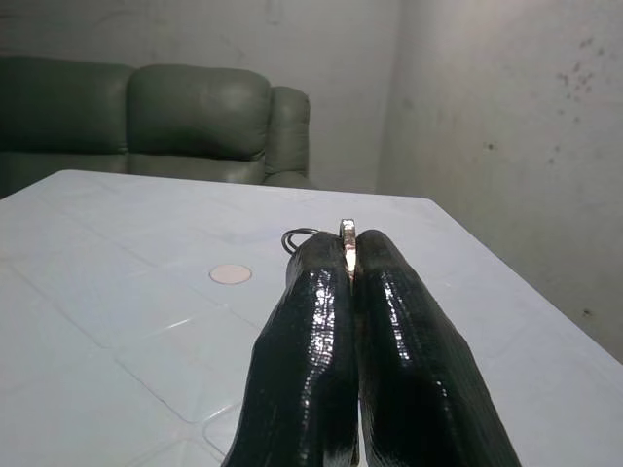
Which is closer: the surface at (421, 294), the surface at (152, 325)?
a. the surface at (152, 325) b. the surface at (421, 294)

b. the surface at (421, 294)

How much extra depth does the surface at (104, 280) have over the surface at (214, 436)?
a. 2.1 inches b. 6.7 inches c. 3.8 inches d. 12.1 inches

b. 6.7 inches

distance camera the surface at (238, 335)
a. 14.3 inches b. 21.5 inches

a. 14.3 inches

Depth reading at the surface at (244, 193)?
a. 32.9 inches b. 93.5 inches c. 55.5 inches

a. 32.9 inches

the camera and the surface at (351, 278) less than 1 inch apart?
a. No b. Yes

a. No

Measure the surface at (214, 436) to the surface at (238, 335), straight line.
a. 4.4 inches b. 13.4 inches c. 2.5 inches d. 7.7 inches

a. 4.4 inches

